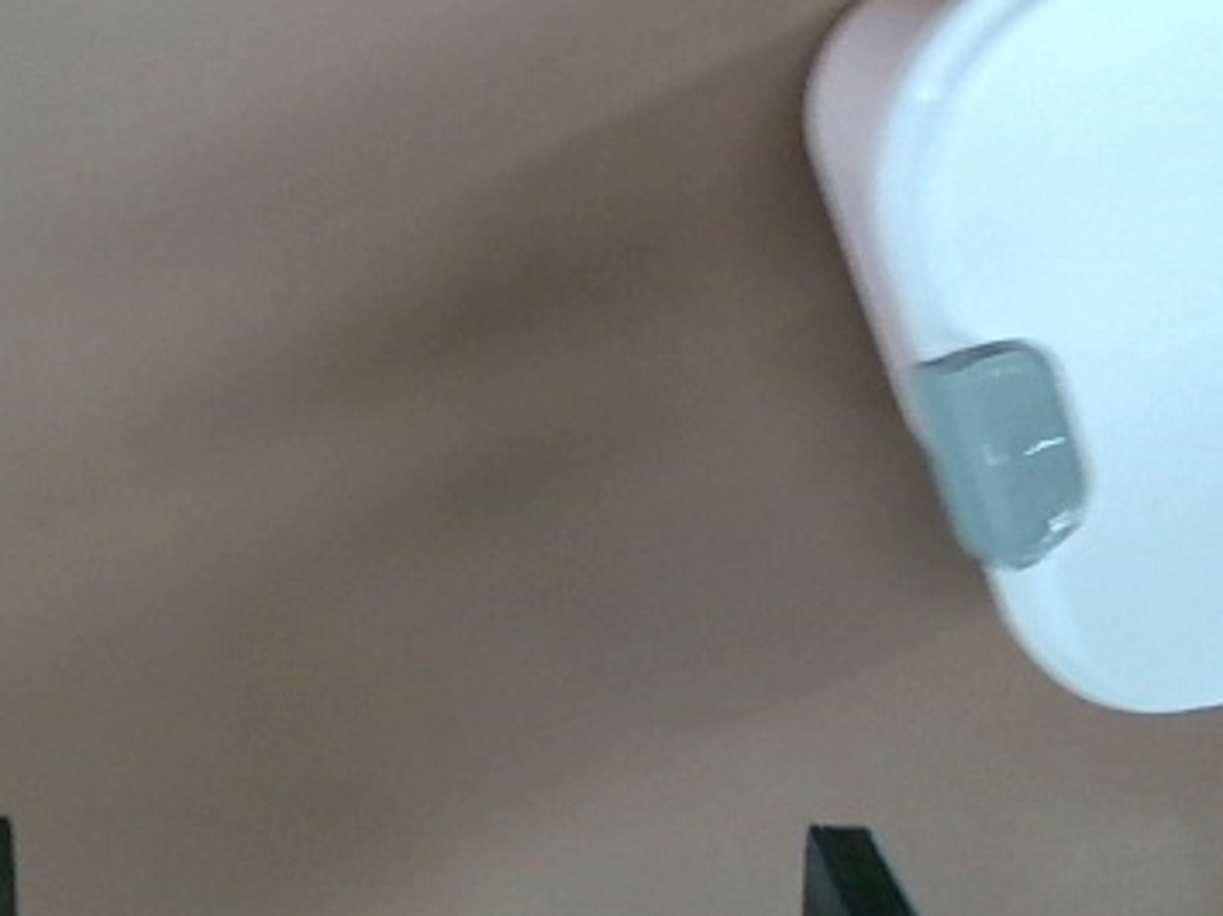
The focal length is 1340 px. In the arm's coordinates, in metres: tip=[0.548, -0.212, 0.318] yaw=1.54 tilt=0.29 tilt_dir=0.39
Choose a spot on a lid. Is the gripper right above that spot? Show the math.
Lid: at (1214, 180)
Where the gripper would land: (352, 213)
Error right in the image: about 0.219 m
Error up in the image: about 0.034 m
Image right, in the arm's axes = (cos(yaw), sin(yaw)) = (cos(1.54), sin(1.54)) = (0.031, 1.000)
Image up, in the arm's axes = (-sin(yaw), cos(yaw)) = (-1.000, 0.031)
Move = error right * image right + error up * image up = 0.219 * (0.031, 1.000) + 0.034 * (-1.000, 0.031) = (-0.027, 0.220) m
New position = tip + move = (0.548, -0.212) + (-0.027, 0.220) = (0.521, 0.008) m
Distance to move = sqrt((-0.027)^2 + 0.220^2) = 0.222 m
Lined up (within 0.02 m)? 0.222 >= 0.02, so no
